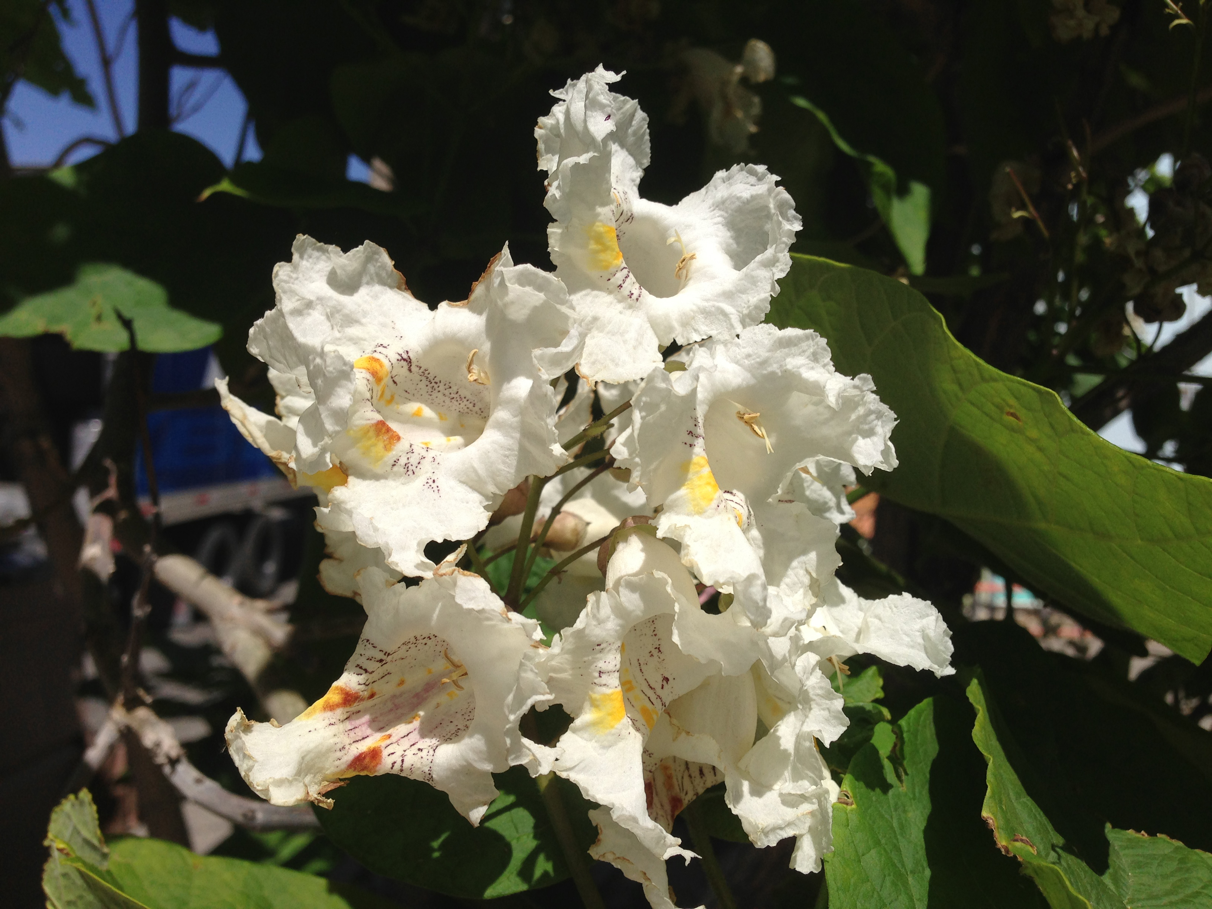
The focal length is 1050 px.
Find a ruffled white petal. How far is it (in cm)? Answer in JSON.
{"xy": [411, 393], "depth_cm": 17.7}
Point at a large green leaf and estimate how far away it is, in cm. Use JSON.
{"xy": [448, 838], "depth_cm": 21.3}
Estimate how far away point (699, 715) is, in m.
0.176
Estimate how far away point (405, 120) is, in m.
0.316
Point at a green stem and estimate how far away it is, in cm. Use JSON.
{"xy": [524, 542], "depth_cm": 18.8}
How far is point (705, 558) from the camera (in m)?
0.152
